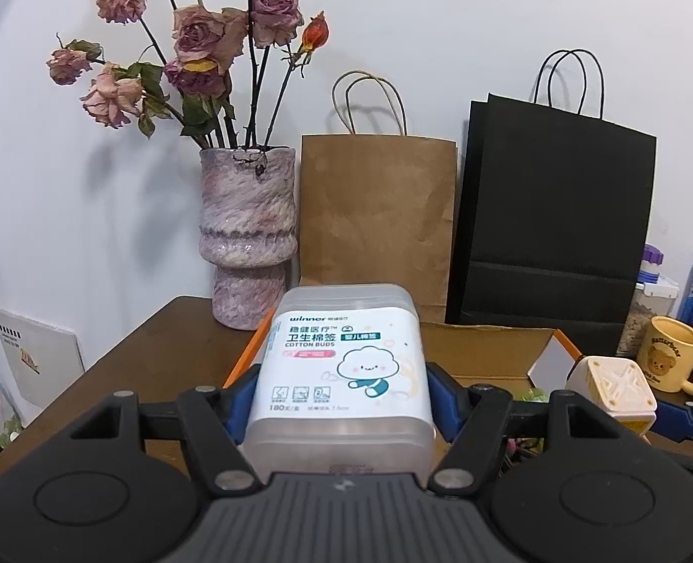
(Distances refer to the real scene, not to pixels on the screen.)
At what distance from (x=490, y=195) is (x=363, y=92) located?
230mm

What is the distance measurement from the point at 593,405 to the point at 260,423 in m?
0.096

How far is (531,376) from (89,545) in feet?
1.488

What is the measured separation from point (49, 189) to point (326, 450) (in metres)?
0.827

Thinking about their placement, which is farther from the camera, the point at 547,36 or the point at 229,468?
the point at 547,36

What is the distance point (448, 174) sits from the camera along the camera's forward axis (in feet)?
1.493

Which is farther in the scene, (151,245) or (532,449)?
(151,245)

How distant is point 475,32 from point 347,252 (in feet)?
1.211

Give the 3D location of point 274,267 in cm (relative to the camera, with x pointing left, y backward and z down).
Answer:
(9.5, -49.4, -1.9)

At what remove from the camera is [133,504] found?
0.153 feet

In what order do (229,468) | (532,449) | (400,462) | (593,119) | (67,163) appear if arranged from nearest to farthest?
(229,468) < (400,462) < (532,449) < (593,119) < (67,163)

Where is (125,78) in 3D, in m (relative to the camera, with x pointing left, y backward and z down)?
(0.243, -0.317, -0.223)

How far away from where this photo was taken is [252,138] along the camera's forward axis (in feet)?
1.323

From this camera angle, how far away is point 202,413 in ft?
0.281

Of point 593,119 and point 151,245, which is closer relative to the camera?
point 593,119

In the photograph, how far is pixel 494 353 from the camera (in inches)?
15.83

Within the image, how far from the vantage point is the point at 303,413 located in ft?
0.351

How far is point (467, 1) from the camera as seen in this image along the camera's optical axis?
407mm

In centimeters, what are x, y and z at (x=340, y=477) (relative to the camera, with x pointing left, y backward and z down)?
(0.1, -6.1, 3.5)

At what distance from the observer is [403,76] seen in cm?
46.3

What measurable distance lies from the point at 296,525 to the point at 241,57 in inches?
23.11

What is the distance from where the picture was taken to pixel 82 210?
59.6 centimetres

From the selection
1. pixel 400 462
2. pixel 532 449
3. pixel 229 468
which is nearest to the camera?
pixel 229 468
